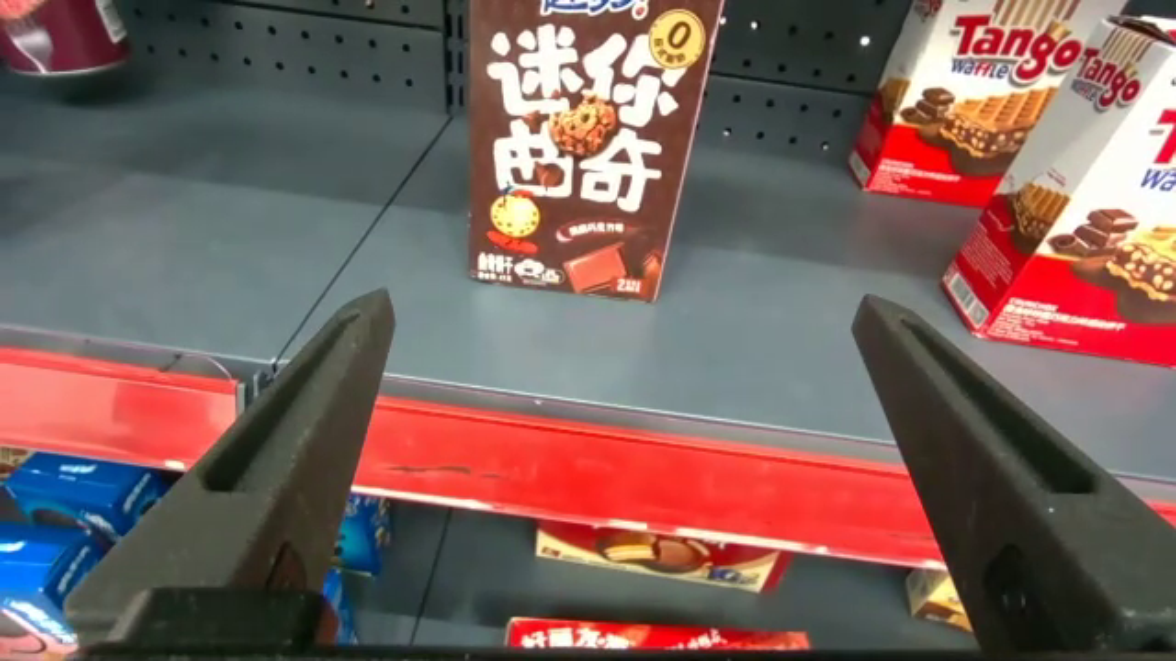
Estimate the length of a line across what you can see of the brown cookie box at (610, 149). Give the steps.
Actual size ≈ 8.1 cm
Edges: (472, 148), (688, 150)
Apparent size = √((688 - 472)² + (150 - 148)²) = 216 px
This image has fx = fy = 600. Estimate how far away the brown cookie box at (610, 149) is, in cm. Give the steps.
Depth = focal length · actual size / apparent size = 600 · 8.1 / 216 = 22.5 cm
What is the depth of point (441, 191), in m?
0.321
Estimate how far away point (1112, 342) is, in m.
0.250
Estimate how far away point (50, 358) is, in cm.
21.8
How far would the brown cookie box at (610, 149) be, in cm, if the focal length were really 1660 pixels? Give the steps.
Depth = focal length · actual size / apparent size = 1660 · 8.1 / 216 = 62.2 cm
